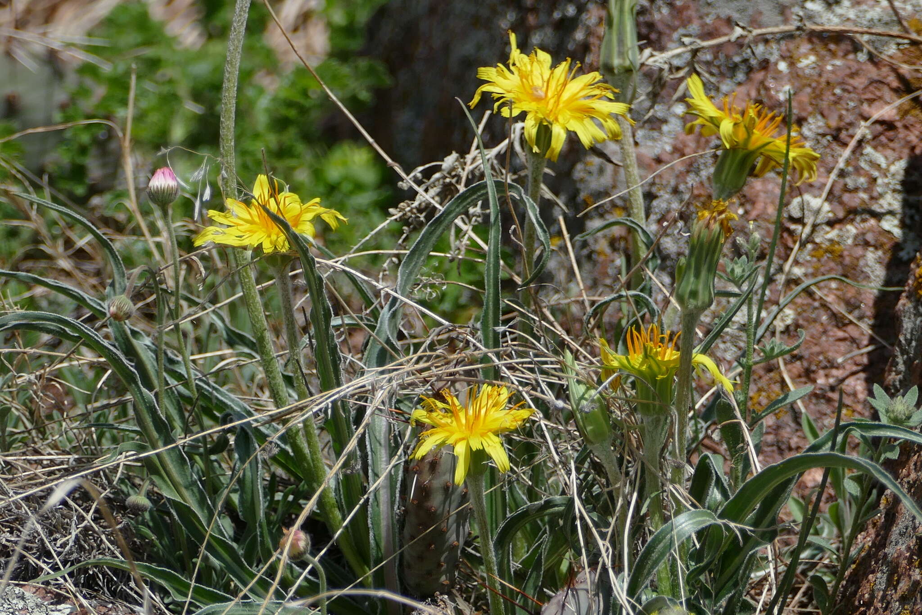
Prompt: camera to the yellow flower cluster near (655, 357) distance pls
Response: The distance between the camera and the yellow flower cluster near (655, 357) comes out to 32.7 cm.

Prompt: Measure the straight-line distance from the green flower bud near (702, 257) to the small yellow floret near (750, 132).
Response: The straight-line distance between the green flower bud near (702, 257) and the small yellow floret near (750, 132) is 5.7 cm.

Prompt: Estimate the distance that separates the yellow dandelion flower near (552, 98) and the hairy flower stem near (178, 305).
Response: The 3D distance between the yellow dandelion flower near (552, 98) and the hairy flower stem near (178, 305) comes to 12.9 cm.

Prompt: Where along the depth axis is the small yellow floret near (750, 132), counting from the camera?
Response: The small yellow floret near (750, 132) sits 34.8 cm from the camera.

Prompt: Along whichever side is longest, how long is the green flower bud near (702, 257)?
Response: Based on the photo, the length of the green flower bud near (702, 257) is estimated at 3.0 cm.

Prompt: From the image, estimate how long the yellow flower cluster near (655, 357) really is.
Response: The longest side of the yellow flower cluster near (655, 357) is approximately 3.7 cm.

Prompt: Longest visible extent of the yellow dandelion flower near (552, 98)?
Response: The object referred to as the yellow dandelion flower near (552, 98) is roughly 5.0 cm long.

